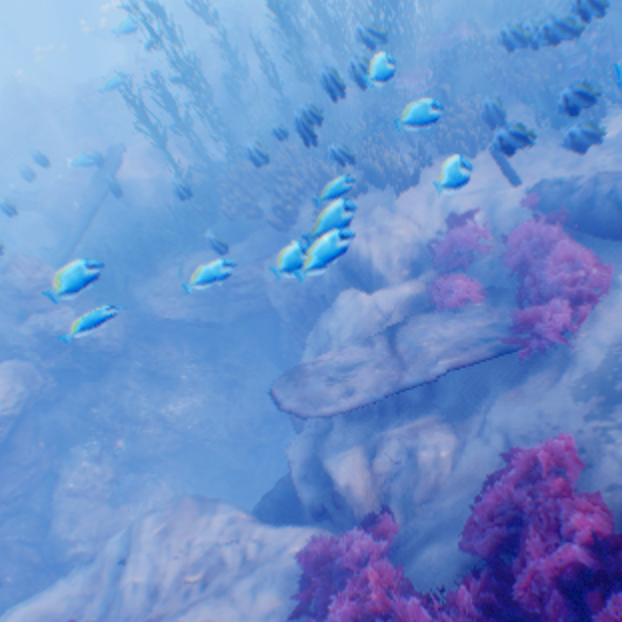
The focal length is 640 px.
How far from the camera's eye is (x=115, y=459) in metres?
16.8

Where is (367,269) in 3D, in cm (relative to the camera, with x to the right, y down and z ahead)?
(119, -79, 1285)

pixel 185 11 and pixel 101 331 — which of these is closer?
pixel 101 331

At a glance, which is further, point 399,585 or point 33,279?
point 33,279

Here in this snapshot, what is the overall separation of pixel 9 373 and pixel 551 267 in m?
12.4

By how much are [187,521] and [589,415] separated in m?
6.80

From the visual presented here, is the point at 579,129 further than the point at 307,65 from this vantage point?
No

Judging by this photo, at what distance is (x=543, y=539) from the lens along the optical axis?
517cm

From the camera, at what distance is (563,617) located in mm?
4696

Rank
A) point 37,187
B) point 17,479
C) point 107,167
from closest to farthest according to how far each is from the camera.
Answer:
point 17,479 < point 107,167 < point 37,187

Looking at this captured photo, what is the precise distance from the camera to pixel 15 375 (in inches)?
619

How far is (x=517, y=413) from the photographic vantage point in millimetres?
8117

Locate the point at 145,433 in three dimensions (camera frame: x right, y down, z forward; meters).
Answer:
(-4.21, 3.27, 17.32)

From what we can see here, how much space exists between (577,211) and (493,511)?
6.54m

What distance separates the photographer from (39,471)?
16.5 meters

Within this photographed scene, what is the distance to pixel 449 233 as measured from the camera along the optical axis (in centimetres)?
1181

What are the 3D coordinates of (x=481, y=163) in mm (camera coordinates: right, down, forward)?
(3949, -3329, 14516)

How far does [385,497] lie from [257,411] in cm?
960

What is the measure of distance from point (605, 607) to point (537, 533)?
1.10 metres

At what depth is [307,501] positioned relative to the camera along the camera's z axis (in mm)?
10132

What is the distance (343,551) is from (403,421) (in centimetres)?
261

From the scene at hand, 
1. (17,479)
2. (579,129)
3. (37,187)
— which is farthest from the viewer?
(37,187)

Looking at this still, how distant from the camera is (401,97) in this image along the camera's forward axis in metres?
17.3
